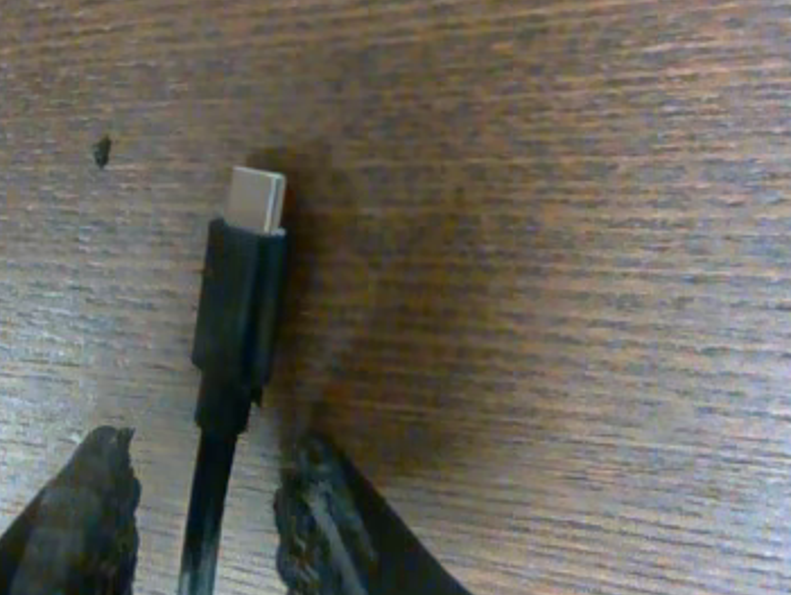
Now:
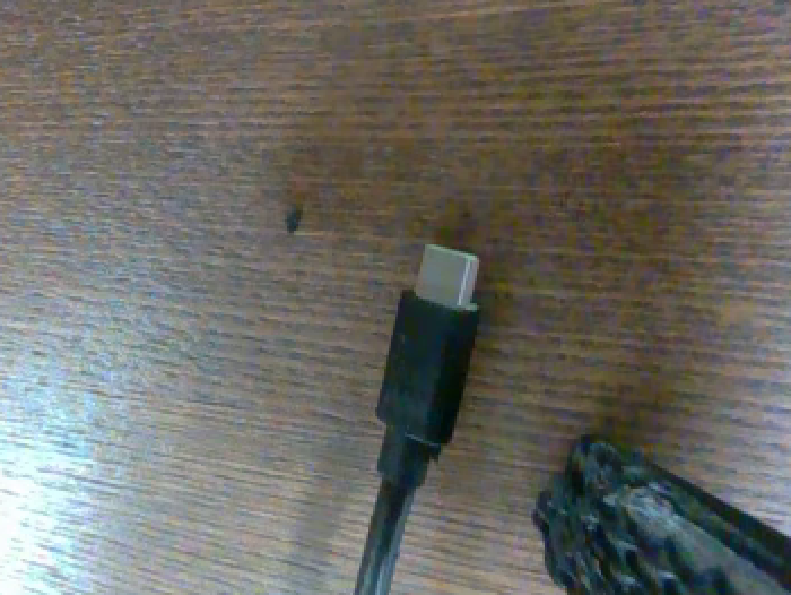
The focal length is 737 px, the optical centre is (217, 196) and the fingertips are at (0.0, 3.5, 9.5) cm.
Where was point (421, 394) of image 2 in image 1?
[233, 334]
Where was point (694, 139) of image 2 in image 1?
[499, 24]
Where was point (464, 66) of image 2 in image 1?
out of view
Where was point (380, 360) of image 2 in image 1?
[197, 301]
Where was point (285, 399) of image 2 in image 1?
[116, 352]
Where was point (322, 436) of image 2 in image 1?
[156, 389]
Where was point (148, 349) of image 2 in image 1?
out of view
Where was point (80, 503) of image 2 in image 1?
out of view
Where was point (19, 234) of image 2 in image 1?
out of view
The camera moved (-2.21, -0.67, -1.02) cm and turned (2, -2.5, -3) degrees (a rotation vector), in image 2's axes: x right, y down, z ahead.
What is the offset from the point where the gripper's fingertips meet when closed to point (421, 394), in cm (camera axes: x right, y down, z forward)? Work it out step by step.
Same point in image 1: (233, 334)
Lens distortion: small
Corrected for the turn = (233, 334) rotated by (-2, 2.5, 3) degrees = (257, 363)
Shift in x = 257 - 421 = -164 px
Pixels from centre = 257 - 217 = 40 px
Depth = (focal length * move right - pixels from centre * move ahead) / shift = (737 * (-2.21) - 40 * (-1.02)) / (-164) = (-1628.77 - (-40.8)) / (-164) = -1587.97 / (-164) = 9.7 cm
Right of the camera = (x - centre x) * depth / focal length = (421 - 217) * 9.7 / 737 = 2.7 cm
Down from the camera = (y - centre y) * depth / focal length = (394 - 196) * 9.7 / 737 = 2.6 cm
From the fingertips = (right, down, depth) - fingertips = (2.7, 2.6, 9.7) - (0.0, 3.5, 9.5) = (2.7, -0.9, 0.2) cm
If I closed now, would that point be between the fingertips? maybe
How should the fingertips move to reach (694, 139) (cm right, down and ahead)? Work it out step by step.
Same point in image 1: (499, 24)
Lens distortion: small
Corrected for the turn = (499, 24) rotated by (-2, 2.5, 3) degrees = (542, 64)
Shift in x = 542 - 694 = -152 px
Pixels from centre = 542 - 217 = 325 px
Depth = (focal length * move right - pixels from centre * move ahead) / shift = (737 * (-2.21) - 325 * (-1.02)) / (-152) = (-1628.77 - (-331.5)) / (-152) = -1297.27 / (-152) = 8.5 cm
Right of the camera = (x - centre x) * depth / focal length = (694 - 217) * 8.5 / 737 = 5.5 cm
Down from the camera = (y - centre y) * depth / focal length = (139 - 196) * 8.5 / 737 = -0.7 cm
From the fingertips = (right, down, depth) - fingertips = (5.5, -0.7, 8.5) - (0.0, 3.5, 9.5) = (5.5, -4.2, -1.0) cm
If I closed now, would that point be between the fingertips? no
